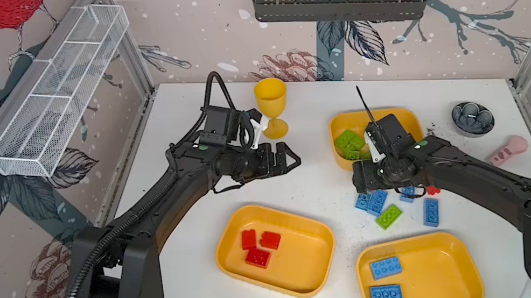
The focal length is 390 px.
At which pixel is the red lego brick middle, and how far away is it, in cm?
(270, 240), 90.2 cm
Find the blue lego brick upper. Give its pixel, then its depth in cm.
(393, 293), 81.4 cm
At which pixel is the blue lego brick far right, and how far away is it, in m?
(431, 205), 0.946 m
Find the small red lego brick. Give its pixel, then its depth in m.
(248, 238), 0.910 m
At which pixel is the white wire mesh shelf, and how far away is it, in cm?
(90, 45), 90.9 cm
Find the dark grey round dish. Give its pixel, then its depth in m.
(470, 117), 1.131 m
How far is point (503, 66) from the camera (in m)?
1.241
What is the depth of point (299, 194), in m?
0.999
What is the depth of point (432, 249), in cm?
88.1
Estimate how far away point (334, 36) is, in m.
1.179
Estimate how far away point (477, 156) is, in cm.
106.6
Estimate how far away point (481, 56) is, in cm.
122.6
